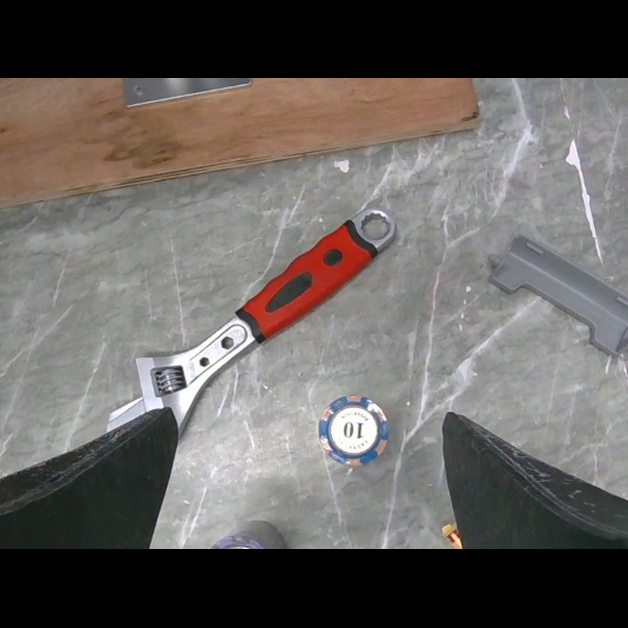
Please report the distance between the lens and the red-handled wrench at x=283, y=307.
35.9 cm
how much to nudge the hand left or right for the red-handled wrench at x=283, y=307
left 2.7 cm
